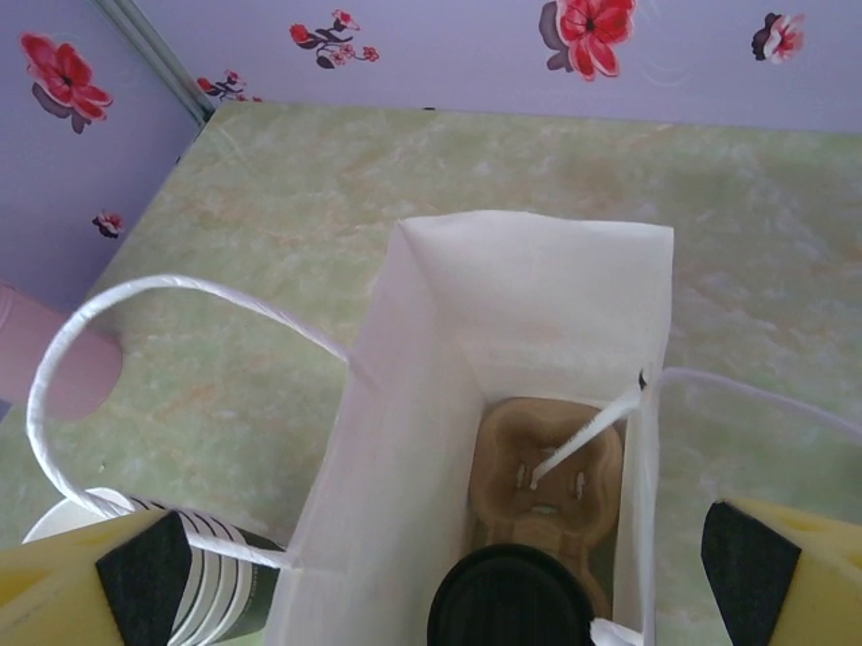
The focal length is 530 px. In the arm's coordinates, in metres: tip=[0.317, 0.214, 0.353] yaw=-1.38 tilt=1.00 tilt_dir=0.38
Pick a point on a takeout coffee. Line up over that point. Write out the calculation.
Takeout coffee: at (512, 606)
Where the gripper would land: (560, 595)
Gap right in the image ≈ -0.024 m
Gap up in the image ≈ -0.004 m
Image right, in the arm's axes = (cos(yaw), sin(yaw)) = (cos(-1.38), sin(-1.38)) = (0.190, -0.982)
Image up, in the arm's axes = (-sin(yaw), cos(yaw)) = (0.982, 0.190)
Move = gap right × image right + gap up × image up = -0.024 × (0.190, -0.982) + (-0.004) × (0.982, 0.190) = (-0.008, 0.023) m
Target = tip + move = (0.317, 0.214) + (-0.008, 0.023) = (0.309, 0.237) m
Length of the move = √((-0.008)² + 0.023²) = 0.024 m
Lined up before moving (within 0.02 m)? 0.024 ≥ 0.02, so no
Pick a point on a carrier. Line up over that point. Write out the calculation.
Carrier: at (546, 471)
Where the gripper would land: (560, 595)
Gap right in the image ≈ -0.009 m
Gap up in the image ≈ 0.091 m
Image right, in the arm's axes = (cos(yaw), sin(yaw)) = (cos(-1.38), sin(-1.38)) = (0.190, -0.982)
Image up, in the arm's axes = (-sin(yaw), cos(yaw)) = (0.982, 0.190)
Move = gap right × image right + gap up × image up = -0.009 × (0.190, -0.982) + 0.091 × (0.982, 0.190) = (0.088, 0.026) m
Target = tip + move = (0.317, 0.214) + (0.088, 0.026) = (0.405, 0.240) m
Length of the move = √(0.088² + 0.026²) = 0.092 m
Lined up before moving (within 0.02 m)? 0.092 ≥ 0.02, so no
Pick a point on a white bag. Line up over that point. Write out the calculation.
White bag: at (525, 310)
Where the gripper would land: (560, 595)
Gap right in the image ≈ 0.006 m (as if seen from straight overhead; perspective puts the point's pixel left of the landing spot)
Gap up in the image ≈ 0.132 m
Image right, in the arm's axes = (cos(yaw), sin(yaw)) = (cos(-1.38), sin(-1.38)) = (0.190, -0.982)
Image up, in the arm's axes = (-sin(yaw), cos(yaw)) = (0.982, 0.190)
Move = gap right × image right + gap up × image up = 0.006 × (0.190, -0.982) + 0.132 × (0.982, 0.190) = (0.131, 0.019) m
Target = tip + move = (0.317, 0.214) + (0.131, 0.019) = (0.448, 0.233) m
Length of the move = √(0.131² + 0.019²) = 0.132 m
Lined up before moving (within 0.02 m)? 0.132 ≥ 0.02, so no
